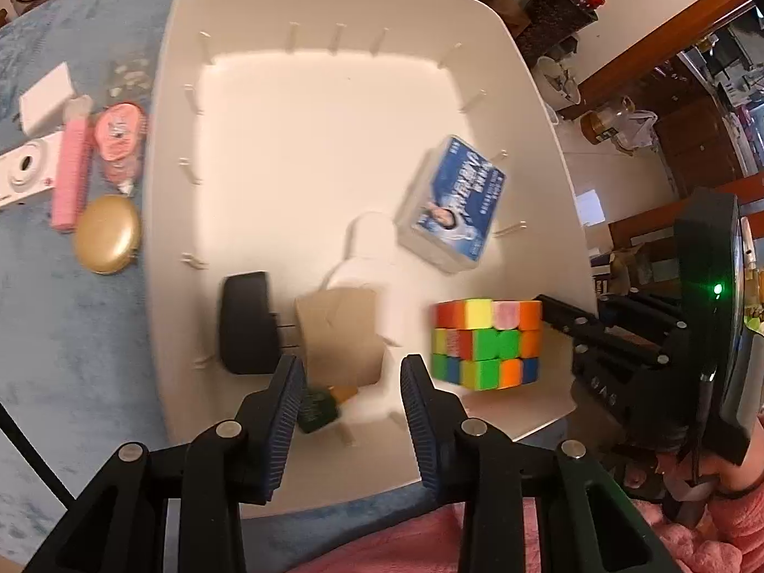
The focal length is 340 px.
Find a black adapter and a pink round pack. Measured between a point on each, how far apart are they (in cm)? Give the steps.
Black adapter: pixel (244, 332), depth ≈ 18.4 cm
Pink round pack: pixel (121, 139), depth ≈ 18.3 cm
Difference in the image plane ≈ 16.3 cm
Depth difference = 18.4 - 18.3 = 0.1 cm
Straight-line distance = √(difference in the image plane² + depth difference²) = √(16.3² + 0.1²) = 16.3 cm
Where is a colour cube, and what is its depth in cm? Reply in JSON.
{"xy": [485, 345], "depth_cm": 18.4}
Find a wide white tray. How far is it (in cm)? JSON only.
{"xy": [167, 76], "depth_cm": 14.2}
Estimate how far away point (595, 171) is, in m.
1.313
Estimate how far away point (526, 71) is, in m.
0.187
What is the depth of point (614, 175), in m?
1.366
